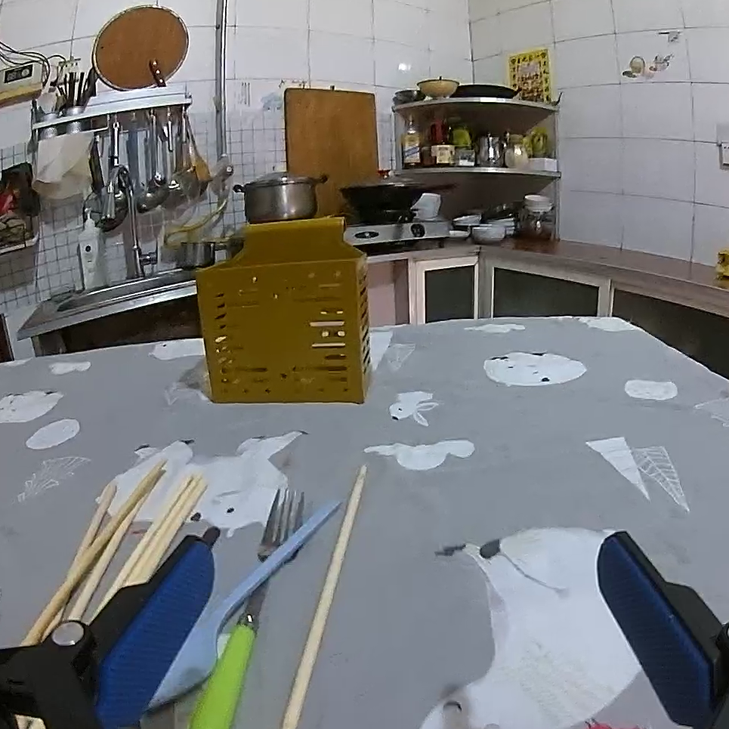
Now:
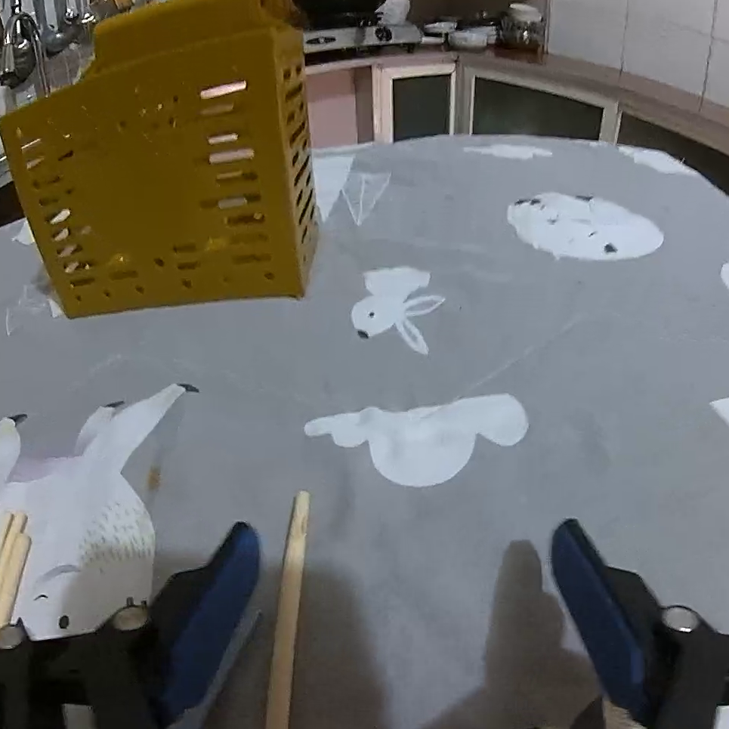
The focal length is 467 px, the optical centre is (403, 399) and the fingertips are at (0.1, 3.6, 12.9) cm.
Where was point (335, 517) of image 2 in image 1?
[377, 476]
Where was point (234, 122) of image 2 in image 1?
[331, 305]
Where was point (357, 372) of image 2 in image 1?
[391, 431]
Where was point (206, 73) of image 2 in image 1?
[318, 276]
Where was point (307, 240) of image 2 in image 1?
[366, 374]
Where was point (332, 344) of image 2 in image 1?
[378, 420]
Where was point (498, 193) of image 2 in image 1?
[481, 353]
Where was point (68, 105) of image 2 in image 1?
[241, 278]
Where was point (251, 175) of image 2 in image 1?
[339, 334]
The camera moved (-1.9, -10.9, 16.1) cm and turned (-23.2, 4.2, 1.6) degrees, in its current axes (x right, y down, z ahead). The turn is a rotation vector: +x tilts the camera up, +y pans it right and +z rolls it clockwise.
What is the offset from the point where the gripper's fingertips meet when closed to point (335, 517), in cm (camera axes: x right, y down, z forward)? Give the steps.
Match in image 1: (377, 476)
Lens distortion: small
Corrected for the turn = (377, 476) rotated by (23.2, -4.2, -1.6) degrees = (341, 285)
Shift in y = 285 - 517 = -232 px
Pixels from centre = 285 - 399 = -114 px
Depth = (focal length · move down - pixels from centre · move ahead) / shift = (467 · (-10.9) - (-114) · 16.1) / (-232) = (-5090.3 - (-1835.4)) / (-232) = -3254.9 / (-232) = 14.0 cm
Right of the camera = (x - centre x) · depth / focal length = (335 - 403) · 14.0 / 467 = -2.0 cm
Down from the camera = (y - centre y) · depth / focal length = (517 - 399) · 14.0 / 467 = 3.5 cm
Offset = (right, down, depth) - fingertips = (-2.0, 3.5, 14.0) - (0.1, 3.6, 12.9) = (-2.1, -0.1, 1.1) cm
Is that point where the fingertips would close? maybe
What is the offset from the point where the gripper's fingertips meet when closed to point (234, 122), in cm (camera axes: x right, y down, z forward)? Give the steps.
Match in image 1: (331, 305)
Lens distortion: too large to triangulate
Estimated depth ≈ 15.9 cm
Right of the camera ≈ -7.0 cm
Down from the camera ≈ -11.4 cm
Offset = (right, down, depth) - fingertips = (-7.0, -11.4, 15.9) - (0.1, 3.6, 12.9) = (-7.1, -15.0, 3.0) cm
Is that point where the fingertips would close? no
